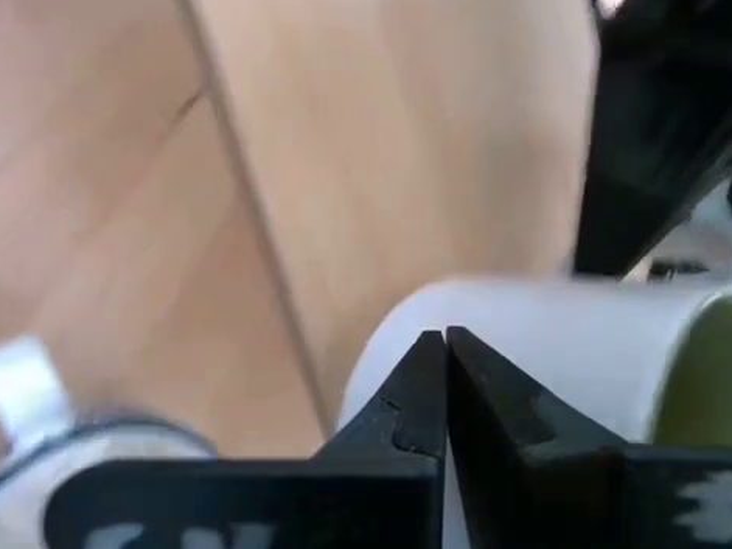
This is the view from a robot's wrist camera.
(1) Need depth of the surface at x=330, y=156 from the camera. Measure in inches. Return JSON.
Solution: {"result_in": 6.1}
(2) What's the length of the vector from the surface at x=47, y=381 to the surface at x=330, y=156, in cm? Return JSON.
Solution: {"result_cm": 10.8}
